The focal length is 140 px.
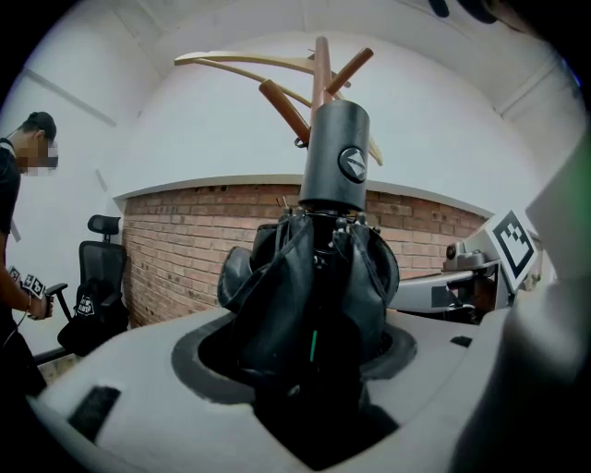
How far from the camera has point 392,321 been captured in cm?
6.4

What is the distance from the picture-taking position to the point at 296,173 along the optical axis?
463 millimetres

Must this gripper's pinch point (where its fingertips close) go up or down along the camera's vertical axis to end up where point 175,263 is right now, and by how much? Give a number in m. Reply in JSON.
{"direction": "down", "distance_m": 0.111}

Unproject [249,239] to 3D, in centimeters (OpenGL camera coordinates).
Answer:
(-21.3, -1.8, -61.5)

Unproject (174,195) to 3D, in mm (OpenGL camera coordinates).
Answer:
(-752, 251, -684)

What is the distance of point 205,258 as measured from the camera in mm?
637

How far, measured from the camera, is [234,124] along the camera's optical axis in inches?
19.69

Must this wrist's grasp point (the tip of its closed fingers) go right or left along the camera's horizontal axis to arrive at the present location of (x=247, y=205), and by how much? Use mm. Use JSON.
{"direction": "left", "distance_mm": 240}

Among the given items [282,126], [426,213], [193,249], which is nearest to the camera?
[282,126]

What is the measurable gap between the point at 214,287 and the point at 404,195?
3.252ft

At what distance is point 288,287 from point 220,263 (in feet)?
2.24

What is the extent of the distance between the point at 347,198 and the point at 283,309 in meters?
0.08

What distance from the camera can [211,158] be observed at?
0.51 meters

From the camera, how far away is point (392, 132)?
42.2cm

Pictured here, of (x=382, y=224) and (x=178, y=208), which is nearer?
(x=382, y=224)

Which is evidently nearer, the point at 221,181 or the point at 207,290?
the point at 221,181

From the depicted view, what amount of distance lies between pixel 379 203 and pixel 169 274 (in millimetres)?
1216

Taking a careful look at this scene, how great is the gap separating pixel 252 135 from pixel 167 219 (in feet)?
2.37

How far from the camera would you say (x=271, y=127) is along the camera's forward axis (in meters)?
0.48

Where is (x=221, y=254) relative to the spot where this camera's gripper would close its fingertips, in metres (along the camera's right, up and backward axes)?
(-0.375, -0.038, -0.517)

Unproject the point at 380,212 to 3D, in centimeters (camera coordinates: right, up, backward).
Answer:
(37.5, 10.6, -56.0)

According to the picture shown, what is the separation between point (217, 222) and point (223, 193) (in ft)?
0.49

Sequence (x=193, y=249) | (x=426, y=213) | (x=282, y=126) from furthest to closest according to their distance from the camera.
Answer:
1. (x=193, y=249)
2. (x=426, y=213)
3. (x=282, y=126)

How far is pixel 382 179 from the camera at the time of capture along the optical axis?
431 mm

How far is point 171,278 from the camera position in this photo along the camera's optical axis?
66.2 centimetres

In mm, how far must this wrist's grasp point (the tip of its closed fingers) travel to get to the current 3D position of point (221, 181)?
629

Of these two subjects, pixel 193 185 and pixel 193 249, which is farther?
pixel 193 249
